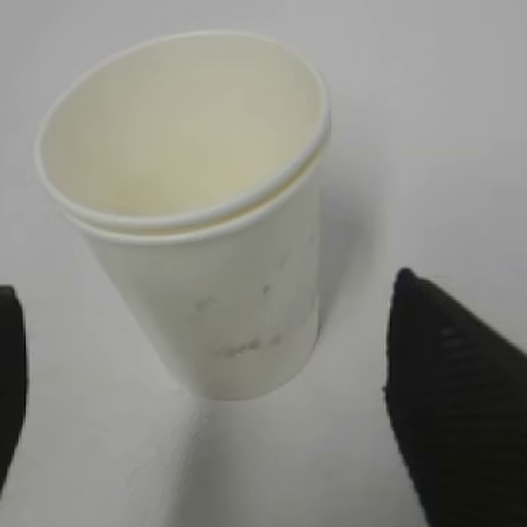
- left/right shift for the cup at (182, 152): 0.2 inches left
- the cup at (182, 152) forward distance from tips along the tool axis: 3.3 inches
